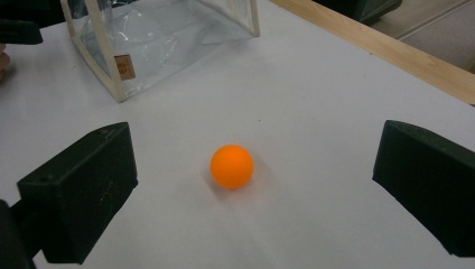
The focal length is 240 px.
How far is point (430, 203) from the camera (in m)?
0.069
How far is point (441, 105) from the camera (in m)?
0.291
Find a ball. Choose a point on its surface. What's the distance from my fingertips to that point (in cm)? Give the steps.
Where the fingertips would meet: at (256, 148), depth ~ 11.2 cm
Ball: at (232, 166), depth ~ 20.9 cm
Ahead = object depth - fingertip depth = 20.9 - 11.2 = 9.7 cm
Right of the fingertips ~ -1.3 cm
Down from the fingertips ~ 2.1 cm
Total distance = sqrt(ahead**2 + right**2 + down**2) = sqrt(9.7**2 + (-1.3)**2 + 2.1**2) = 10.0 cm
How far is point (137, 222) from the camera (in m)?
0.216
